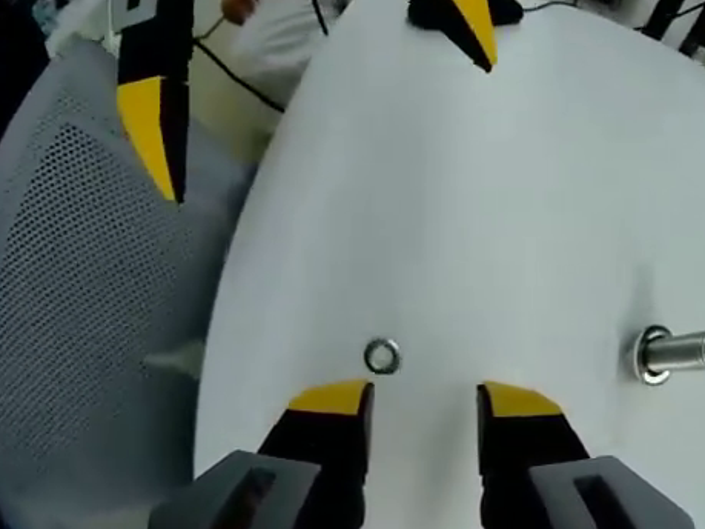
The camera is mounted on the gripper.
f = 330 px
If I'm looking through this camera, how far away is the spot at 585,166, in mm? 170 millimetres
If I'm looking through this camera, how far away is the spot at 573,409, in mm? 135 millimetres
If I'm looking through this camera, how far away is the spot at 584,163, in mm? 171 millimetres
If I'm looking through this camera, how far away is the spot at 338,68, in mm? 230 millimetres
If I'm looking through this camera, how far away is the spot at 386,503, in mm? 143 millimetres
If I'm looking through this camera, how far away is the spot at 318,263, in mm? 187 millimetres
